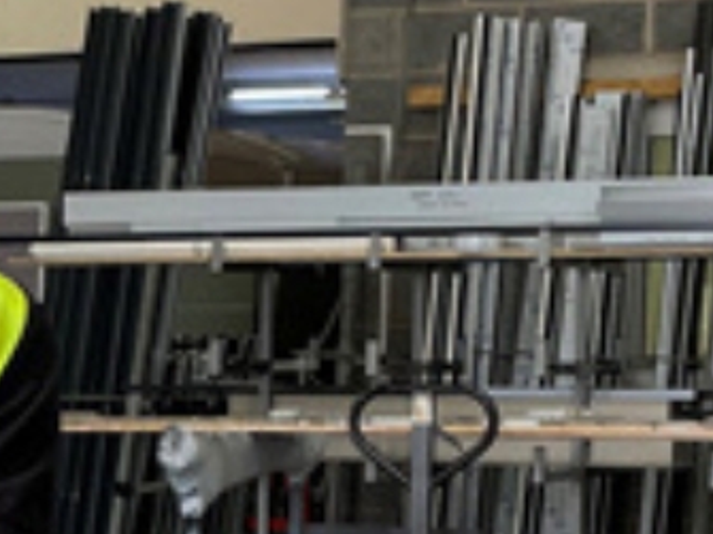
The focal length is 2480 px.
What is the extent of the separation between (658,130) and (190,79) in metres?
1.34

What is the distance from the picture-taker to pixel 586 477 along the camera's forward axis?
266 inches

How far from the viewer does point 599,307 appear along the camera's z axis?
6979mm

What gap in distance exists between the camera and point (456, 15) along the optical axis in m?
7.51

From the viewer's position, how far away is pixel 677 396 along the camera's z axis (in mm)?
5987

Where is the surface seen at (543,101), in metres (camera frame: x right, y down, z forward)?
(0.50, -0.46, 7.14)

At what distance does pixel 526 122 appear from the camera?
23.3 ft

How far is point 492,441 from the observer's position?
19.1ft

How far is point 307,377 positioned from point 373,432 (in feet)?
3.00

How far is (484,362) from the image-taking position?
696cm

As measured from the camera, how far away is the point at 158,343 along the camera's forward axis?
712 centimetres

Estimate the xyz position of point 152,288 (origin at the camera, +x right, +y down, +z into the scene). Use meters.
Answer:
(-0.58, 0.06, 7.09)

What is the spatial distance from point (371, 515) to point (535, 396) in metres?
1.37

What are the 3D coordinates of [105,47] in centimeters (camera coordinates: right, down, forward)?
(-75, -66, 748)

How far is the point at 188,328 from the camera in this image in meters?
7.61
